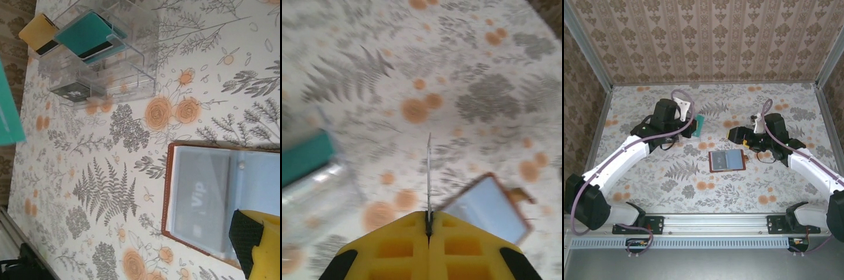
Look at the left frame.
The distance from the fingertips to the tan card at (38,32) is 33.3 centimetres.
